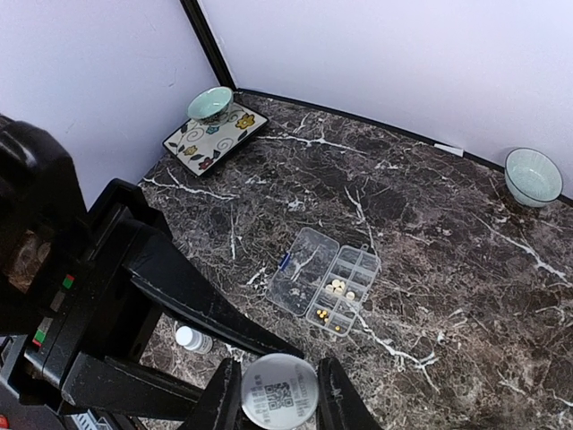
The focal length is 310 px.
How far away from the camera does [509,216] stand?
412 mm

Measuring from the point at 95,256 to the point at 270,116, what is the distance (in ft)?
2.14

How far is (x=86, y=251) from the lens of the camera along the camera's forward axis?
0.10 m

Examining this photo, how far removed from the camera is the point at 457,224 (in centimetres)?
43.5

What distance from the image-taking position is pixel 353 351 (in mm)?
382

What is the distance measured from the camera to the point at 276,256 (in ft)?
1.62

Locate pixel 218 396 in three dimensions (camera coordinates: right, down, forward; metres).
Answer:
(-0.016, 0.048, 0.071)

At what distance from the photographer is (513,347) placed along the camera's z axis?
311 mm

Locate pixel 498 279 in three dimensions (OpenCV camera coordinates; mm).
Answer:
(327, 94, 369)

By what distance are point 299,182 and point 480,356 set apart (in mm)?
422

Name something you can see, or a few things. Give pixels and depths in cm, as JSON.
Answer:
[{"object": "pill box", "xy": [304, 269], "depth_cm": 47.0}, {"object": "table", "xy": [448, 260], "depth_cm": 41.0}]

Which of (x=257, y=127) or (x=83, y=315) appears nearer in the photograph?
(x=83, y=315)

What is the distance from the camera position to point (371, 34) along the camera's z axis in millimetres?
465

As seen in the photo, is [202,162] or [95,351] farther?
[202,162]

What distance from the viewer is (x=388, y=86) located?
1.756ft

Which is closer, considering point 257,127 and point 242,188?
point 242,188

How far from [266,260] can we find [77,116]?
0.52 m

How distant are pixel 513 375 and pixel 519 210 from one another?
0.27m
